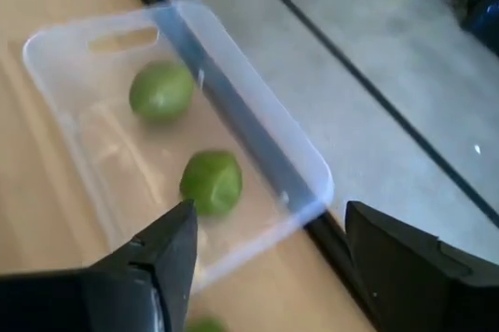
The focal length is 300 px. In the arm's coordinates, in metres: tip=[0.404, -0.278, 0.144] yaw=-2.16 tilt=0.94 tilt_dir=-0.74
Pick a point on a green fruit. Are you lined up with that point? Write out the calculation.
Green fruit: at (212, 177)
Spot straight below the gripper: (221, 293)
Gap right in the image ~ -0.018 m
Gap up in the image ~ 0.071 m
Image right, in the arm's axes = (cos(yaw), sin(yaw)) = (cos(-2.16), sin(-2.16)) = (-0.556, -0.831)
Image up, in the arm's axes = (-sin(yaw), cos(yaw)) = (0.831, -0.556)
Move = gap right * image right + gap up * image up = -0.018 * (-0.556, -0.831) + 0.071 * (0.831, -0.556) = (0.069, -0.025) m
New position = tip + move = (0.404, -0.278) + (0.069, -0.025) = (0.473, -0.303) m
Distance to move = sqrt(0.069**2 + (-0.025)**2) = 0.073 m
Lined up (within 0.02 m)? 0.073 >= 0.02, so no
